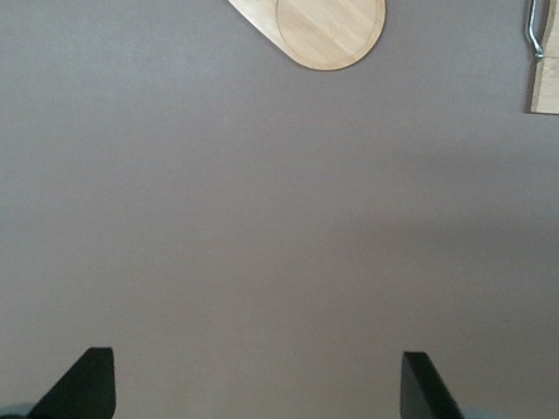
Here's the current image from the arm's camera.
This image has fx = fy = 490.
The camera's distance to pixel (x=227, y=371) comes out to 69.3 centimeters.
Measured in 3D, the distance from pixel (x=364, y=275) to pixel (x=84, y=318) is 39.0 centimeters.
The picture puts pixel (x=364, y=275) at a depth of 65.1 centimeters.
In camera coordinates, pixel (x=353, y=330) has a depth of 67.0 centimeters.
Pixel (x=84, y=318) sits 68.3 centimeters from the camera.
The picture puts pixel (x=108, y=67) at a depth of 60.4 centimeters.
